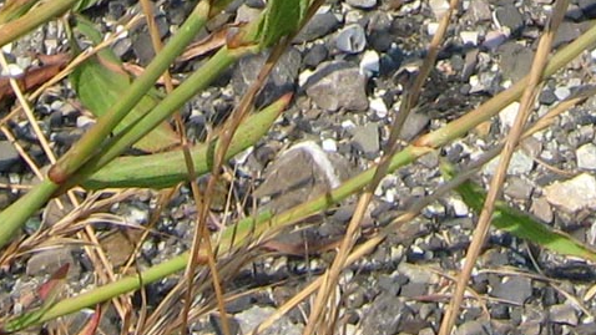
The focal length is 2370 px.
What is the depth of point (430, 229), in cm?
59.0
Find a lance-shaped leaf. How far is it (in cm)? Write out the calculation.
Location: (175, 158)
Edges: (81, 186), (289, 99)
Apparent size = sqrt((289 - 81)**2 + (186 - 99)**2) = 225 px
Actual size ~ 4.6 cm
Distance from the camera = focal length * actual size / apparent size = 2370 * 4.6 / 225 = 48.5 cm
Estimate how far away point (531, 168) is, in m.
0.606
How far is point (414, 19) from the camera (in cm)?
63.9
